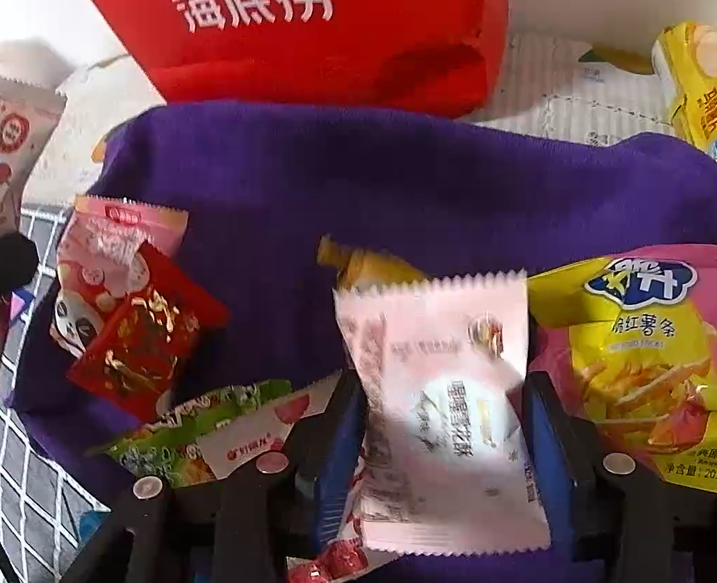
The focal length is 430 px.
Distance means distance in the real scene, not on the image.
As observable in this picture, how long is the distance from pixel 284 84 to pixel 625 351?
20.9 cm

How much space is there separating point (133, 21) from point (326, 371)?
0.226m

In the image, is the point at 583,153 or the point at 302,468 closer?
the point at 302,468

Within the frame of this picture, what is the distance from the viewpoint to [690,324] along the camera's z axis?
3.69 inches

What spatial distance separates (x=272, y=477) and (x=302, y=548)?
0.015 meters

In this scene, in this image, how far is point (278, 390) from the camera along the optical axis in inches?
6.54

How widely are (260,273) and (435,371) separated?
0.125 metres

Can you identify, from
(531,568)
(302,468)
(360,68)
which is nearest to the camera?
(302,468)

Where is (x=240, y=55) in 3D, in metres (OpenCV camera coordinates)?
(-0.071, -0.126, 0.203)

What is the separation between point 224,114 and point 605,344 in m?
0.214

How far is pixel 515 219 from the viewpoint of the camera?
179 mm

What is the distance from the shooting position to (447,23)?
152mm

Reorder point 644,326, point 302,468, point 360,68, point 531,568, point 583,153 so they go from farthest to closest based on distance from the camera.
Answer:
point 360,68, point 583,153, point 531,568, point 644,326, point 302,468

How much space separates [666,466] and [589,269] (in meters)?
0.073

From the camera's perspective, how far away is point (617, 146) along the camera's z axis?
156 mm

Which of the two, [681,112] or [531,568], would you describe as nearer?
[531,568]

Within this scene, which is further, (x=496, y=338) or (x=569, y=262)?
(x=569, y=262)

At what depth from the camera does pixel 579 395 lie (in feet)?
0.365

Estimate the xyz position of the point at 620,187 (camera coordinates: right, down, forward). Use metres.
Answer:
(0.109, -0.044, 0.153)

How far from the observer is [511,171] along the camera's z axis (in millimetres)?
171

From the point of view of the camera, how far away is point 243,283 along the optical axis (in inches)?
8.17

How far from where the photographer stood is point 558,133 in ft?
0.669

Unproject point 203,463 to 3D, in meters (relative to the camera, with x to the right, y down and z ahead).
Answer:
(-0.059, 0.062, 0.141)
